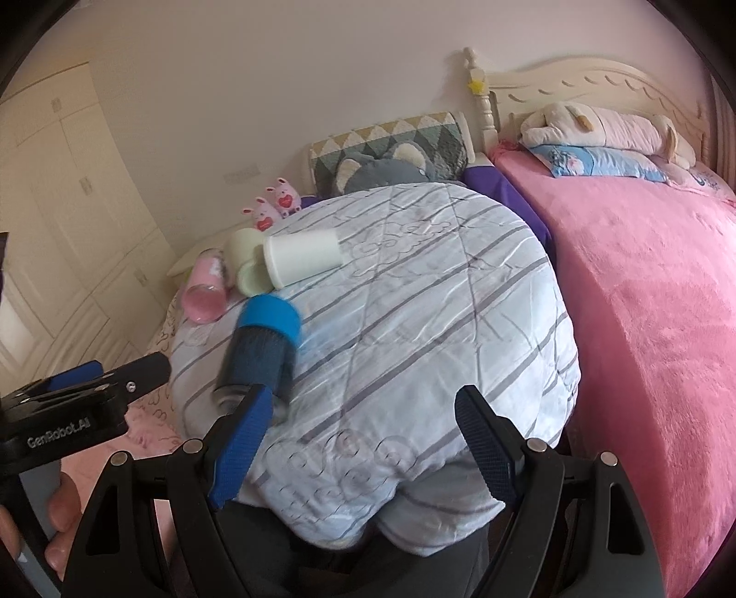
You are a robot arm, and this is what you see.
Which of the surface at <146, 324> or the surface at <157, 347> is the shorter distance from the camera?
surface at <157, 347>
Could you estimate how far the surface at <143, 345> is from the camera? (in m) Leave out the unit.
1.58
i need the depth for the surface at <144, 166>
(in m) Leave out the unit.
1.35
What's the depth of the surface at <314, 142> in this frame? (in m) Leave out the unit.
1.17
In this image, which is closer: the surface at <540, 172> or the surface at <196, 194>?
surface at <540, 172>
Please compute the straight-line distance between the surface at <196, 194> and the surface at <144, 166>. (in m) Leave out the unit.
0.54
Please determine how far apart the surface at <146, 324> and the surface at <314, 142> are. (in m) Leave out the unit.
1.67
